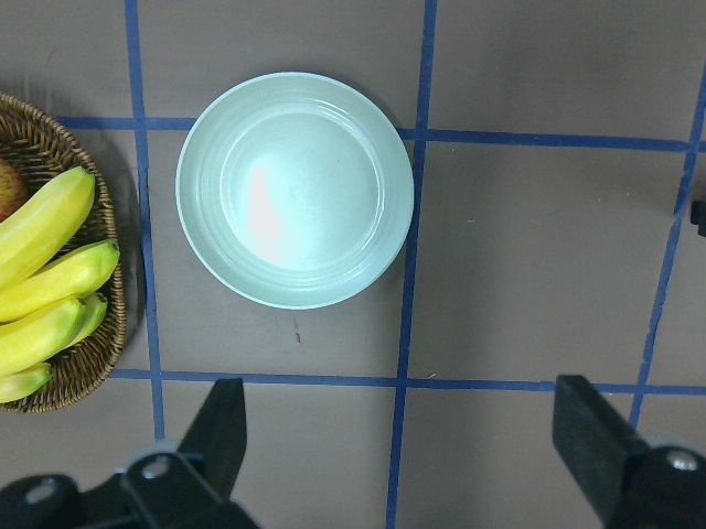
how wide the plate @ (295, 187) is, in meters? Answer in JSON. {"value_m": 0.195}
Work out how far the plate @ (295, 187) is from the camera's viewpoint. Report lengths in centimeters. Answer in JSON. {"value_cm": 44.5}
